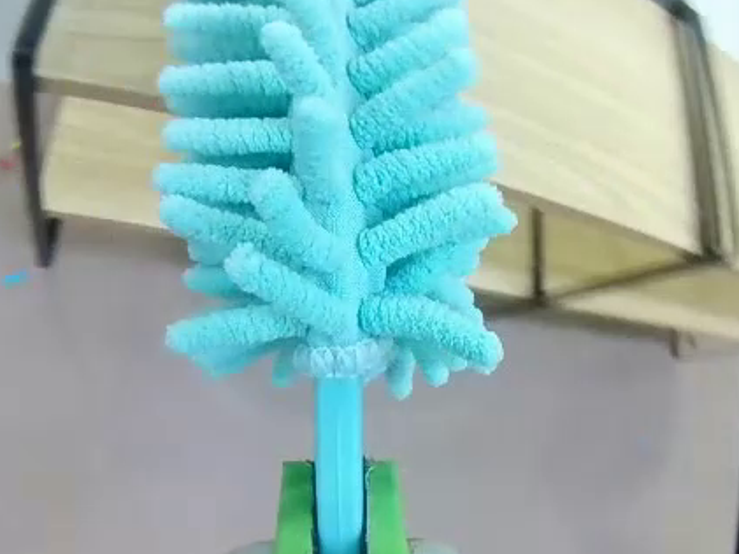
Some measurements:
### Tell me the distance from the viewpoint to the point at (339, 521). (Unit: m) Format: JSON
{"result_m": 0.124}

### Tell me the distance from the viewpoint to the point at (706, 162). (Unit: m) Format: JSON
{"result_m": 0.484}

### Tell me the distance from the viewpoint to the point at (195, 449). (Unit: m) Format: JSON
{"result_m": 0.559}

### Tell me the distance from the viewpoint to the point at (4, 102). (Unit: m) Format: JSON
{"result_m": 0.538}

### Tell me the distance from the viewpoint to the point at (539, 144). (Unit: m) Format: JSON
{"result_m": 0.377}

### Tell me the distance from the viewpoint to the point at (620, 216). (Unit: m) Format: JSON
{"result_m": 0.405}

